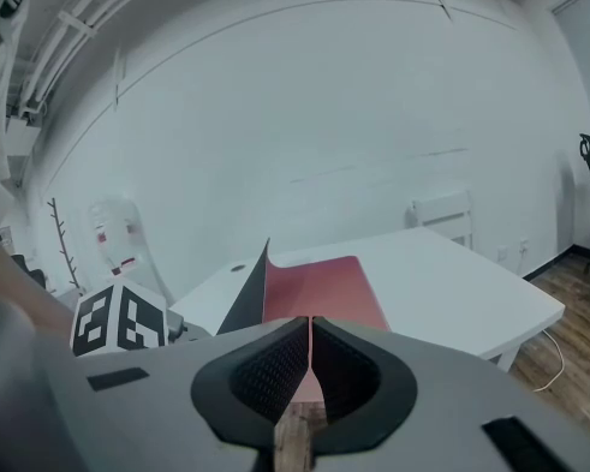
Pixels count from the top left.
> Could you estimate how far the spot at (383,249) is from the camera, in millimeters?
543 mm from the camera.
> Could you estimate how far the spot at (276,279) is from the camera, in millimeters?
542 mm from the camera.
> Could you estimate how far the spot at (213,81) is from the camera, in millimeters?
776 mm from the camera.
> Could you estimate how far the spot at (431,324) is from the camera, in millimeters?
210 mm from the camera.
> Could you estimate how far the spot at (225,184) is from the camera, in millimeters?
898 mm from the camera.
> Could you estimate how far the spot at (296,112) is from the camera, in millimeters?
766 mm from the camera.
